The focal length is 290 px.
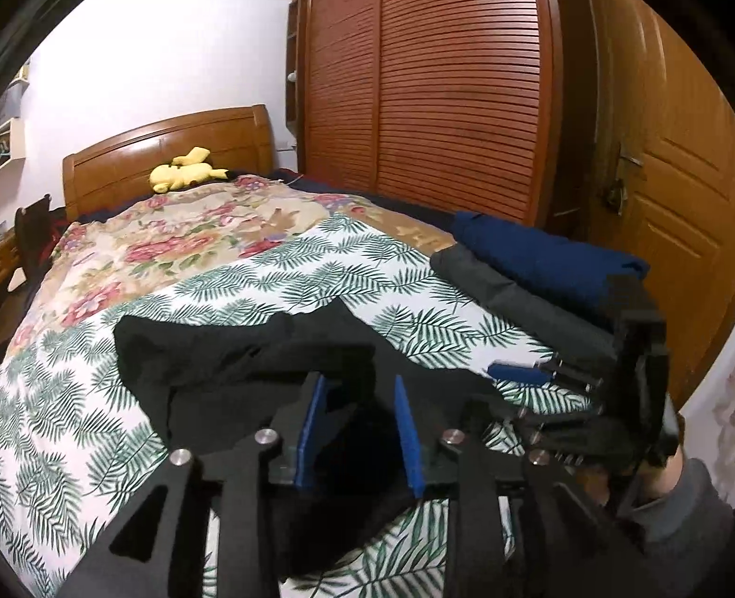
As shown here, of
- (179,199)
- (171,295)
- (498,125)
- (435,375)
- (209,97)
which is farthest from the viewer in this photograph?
(209,97)

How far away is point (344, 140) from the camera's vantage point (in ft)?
4.080

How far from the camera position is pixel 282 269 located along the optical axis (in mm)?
638

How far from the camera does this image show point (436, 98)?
76.1 centimetres

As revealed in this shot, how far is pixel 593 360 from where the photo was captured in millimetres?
201

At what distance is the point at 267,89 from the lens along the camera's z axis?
62.13 inches

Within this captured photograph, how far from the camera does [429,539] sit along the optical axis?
18.8cm

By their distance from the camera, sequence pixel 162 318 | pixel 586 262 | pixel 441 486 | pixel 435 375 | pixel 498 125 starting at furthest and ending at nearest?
pixel 498 125
pixel 162 318
pixel 586 262
pixel 435 375
pixel 441 486

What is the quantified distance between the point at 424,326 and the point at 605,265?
31.3 cm

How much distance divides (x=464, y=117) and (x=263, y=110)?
5.102 feet

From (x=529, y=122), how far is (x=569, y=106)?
0.502 ft

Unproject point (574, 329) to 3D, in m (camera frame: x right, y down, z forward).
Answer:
(0.297, 0.041, 0.337)

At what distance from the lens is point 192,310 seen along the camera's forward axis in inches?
19.63

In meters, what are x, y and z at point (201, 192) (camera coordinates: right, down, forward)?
(-0.886, -0.580, 1.293)

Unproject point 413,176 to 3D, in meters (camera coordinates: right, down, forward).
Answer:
(0.170, -0.445, 0.983)

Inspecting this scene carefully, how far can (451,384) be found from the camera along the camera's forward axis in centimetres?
28.2

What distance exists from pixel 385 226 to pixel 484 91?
1.684 ft

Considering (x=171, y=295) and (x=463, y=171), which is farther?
(x=463, y=171)

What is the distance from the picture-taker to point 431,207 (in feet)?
3.175

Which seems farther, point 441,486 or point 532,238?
point 532,238

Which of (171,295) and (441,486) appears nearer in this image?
(441,486)

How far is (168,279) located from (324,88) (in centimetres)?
127.2

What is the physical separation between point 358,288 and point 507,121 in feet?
2.043
